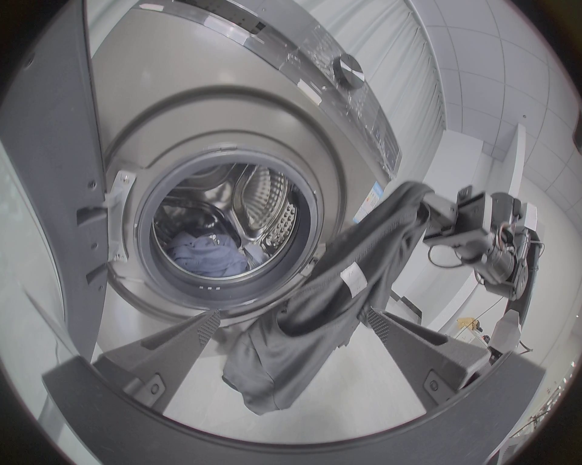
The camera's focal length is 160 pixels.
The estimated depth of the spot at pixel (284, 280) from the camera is 37 centimetres.
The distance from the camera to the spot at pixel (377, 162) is 30 centimetres.
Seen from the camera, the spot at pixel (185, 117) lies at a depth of 13 centimetres.
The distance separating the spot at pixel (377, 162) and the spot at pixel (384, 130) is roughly 7 centimetres.
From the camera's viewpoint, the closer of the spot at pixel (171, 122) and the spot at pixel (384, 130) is the spot at pixel (171, 122).
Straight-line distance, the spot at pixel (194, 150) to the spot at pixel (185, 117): 4 centimetres.
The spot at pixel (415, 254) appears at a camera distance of 188 centimetres.
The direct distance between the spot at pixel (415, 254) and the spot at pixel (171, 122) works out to 264 centimetres.
